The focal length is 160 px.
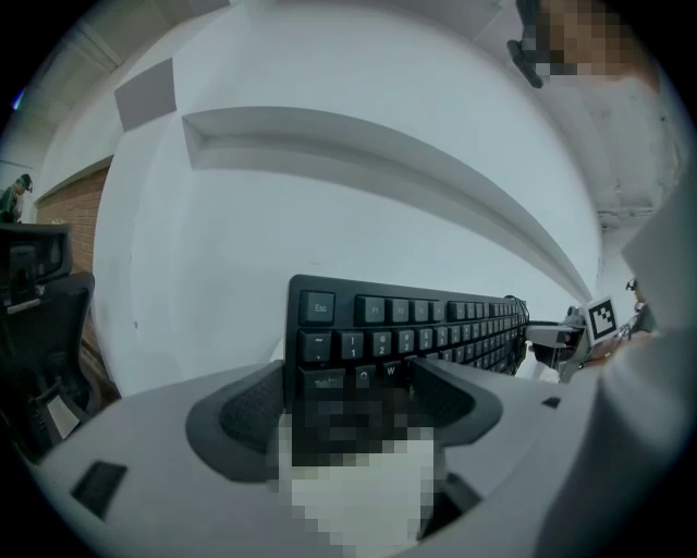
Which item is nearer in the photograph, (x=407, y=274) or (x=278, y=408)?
(x=278, y=408)

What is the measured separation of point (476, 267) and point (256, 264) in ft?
2.928

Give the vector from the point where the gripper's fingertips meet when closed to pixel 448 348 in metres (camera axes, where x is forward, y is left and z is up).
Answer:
(0.001, -0.069, 0.000)

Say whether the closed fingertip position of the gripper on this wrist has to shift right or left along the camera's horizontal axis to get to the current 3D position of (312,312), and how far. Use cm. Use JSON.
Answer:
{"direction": "left", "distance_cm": 2.9}

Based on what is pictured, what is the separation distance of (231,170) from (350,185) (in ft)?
1.426

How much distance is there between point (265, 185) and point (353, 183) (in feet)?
0.991

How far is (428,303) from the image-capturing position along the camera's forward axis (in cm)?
11.2

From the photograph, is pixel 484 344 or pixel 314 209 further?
pixel 314 209

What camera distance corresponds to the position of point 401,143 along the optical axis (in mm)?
403

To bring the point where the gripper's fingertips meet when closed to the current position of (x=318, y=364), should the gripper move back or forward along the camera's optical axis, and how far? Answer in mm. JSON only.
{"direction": "back", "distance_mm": 20}

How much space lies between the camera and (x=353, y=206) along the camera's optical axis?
0.529 m

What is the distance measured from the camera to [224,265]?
49.0 cm

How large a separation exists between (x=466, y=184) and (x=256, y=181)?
76.7cm

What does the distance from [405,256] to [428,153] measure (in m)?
0.358

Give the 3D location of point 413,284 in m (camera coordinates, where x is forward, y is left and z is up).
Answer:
(0.599, -0.246, -0.021)

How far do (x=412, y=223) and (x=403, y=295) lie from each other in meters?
0.542

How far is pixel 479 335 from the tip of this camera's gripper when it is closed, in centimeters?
11.6

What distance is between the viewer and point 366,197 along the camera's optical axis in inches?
20.87

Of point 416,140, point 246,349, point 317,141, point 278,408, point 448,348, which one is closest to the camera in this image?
point 278,408

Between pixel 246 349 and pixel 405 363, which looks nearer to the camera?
pixel 405 363

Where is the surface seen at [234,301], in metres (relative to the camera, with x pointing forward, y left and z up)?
(0.507, 0.399, -0.077)

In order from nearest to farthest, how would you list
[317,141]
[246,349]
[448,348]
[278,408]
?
1. [278,408]
2. [448,348]
3. [317,141]
4. [246,349]

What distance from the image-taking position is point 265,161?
46.4 cm

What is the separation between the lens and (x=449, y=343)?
0.111 metres

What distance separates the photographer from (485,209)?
592 millimetres

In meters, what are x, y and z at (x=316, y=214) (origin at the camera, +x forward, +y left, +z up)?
(0.518, 0.107, 0.217)

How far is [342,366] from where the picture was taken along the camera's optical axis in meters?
0.092
